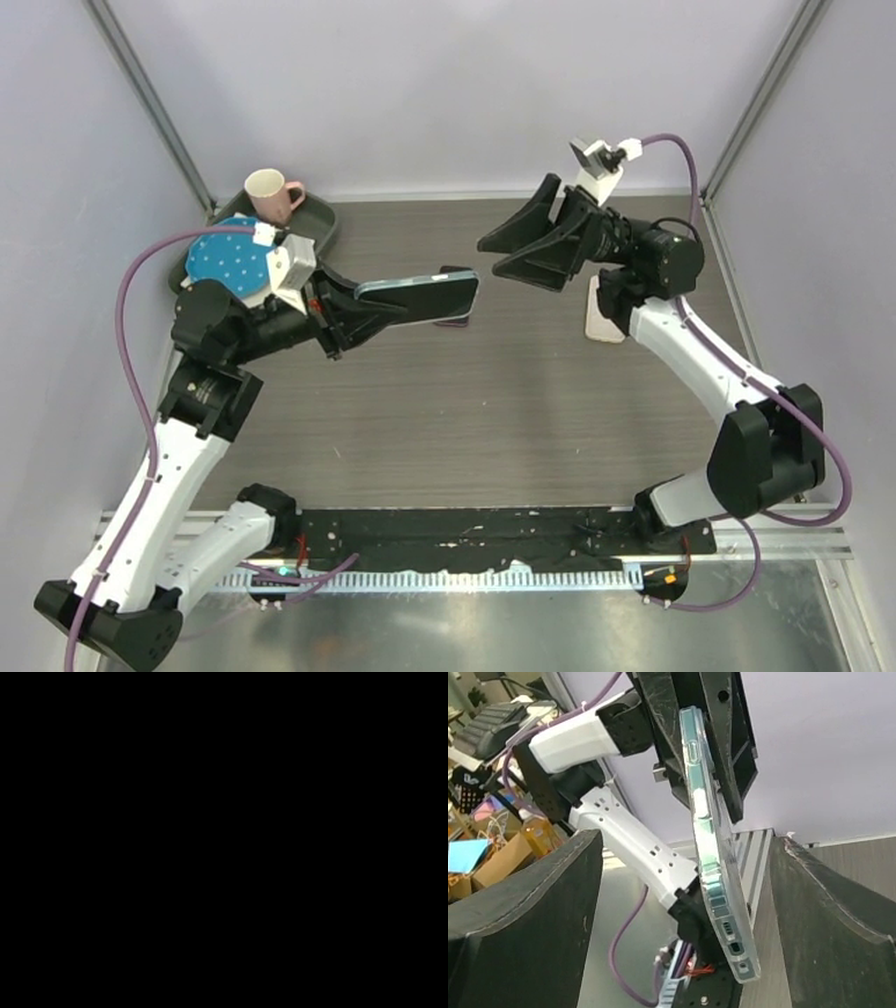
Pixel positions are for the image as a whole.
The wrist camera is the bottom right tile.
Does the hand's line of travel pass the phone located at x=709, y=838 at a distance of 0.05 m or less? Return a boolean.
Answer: true
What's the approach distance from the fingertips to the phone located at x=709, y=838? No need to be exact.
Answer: 2 cm
